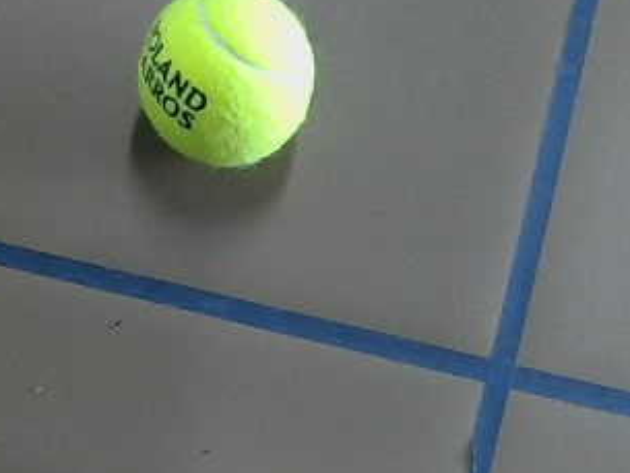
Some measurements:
[request] I want to know how far the surface at (610, 288) is from the camera. Give it in centimetres.
[reply] I'd estimate 41.0 centimetres.
[request] What is the depth value of the surface at (32, 350) (centimetres)?
[reply] It's roughly 38.6 centimetres from the lens.
[request] What depth would a depth sensor at the camera report for the surface at (540, 207) (centimetres)?
[reply] Maybe 41.2 centimetres.
